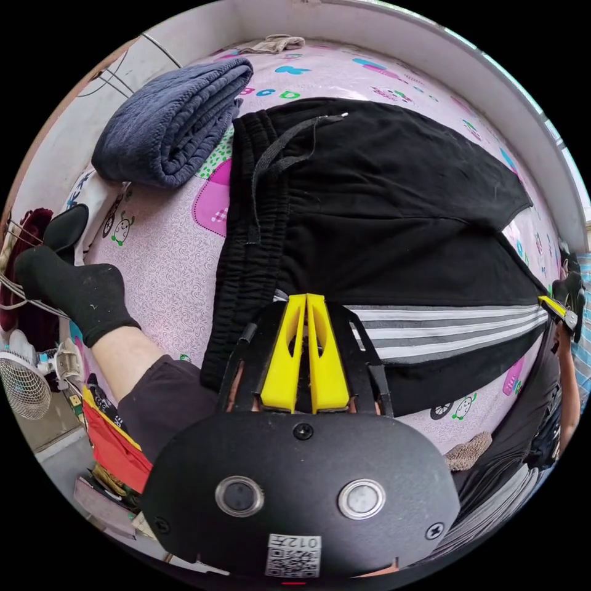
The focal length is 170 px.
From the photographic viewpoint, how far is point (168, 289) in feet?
0.72

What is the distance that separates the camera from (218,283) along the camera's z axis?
20.0 cm

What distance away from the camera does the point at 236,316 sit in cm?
18.1

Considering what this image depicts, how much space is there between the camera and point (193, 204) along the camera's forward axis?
22.4 centimetres

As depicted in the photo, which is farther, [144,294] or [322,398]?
[144,294]

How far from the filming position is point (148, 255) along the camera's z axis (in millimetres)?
227

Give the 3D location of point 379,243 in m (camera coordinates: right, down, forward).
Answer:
(0.102, -0.072, 0.197)

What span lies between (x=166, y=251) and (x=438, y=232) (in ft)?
1.39

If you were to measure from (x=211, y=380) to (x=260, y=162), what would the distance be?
10.34 inches

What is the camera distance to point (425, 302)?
20.9 cm

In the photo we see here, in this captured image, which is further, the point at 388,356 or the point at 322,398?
the point at 388,356

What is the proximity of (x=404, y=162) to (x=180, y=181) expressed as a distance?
0.37 meters

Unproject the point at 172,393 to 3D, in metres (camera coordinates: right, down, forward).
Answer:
(-0.134, 0.099, 0.141)

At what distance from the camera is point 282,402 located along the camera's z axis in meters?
0.06

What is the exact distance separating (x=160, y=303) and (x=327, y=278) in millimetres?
252

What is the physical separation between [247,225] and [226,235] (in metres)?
0.04

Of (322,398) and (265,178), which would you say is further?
(265,178)

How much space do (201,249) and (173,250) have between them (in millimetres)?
55

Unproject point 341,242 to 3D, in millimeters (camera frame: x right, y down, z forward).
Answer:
(51, -70, 196)

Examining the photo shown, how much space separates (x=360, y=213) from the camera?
194 millimetres

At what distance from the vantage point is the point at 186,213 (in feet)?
0.74
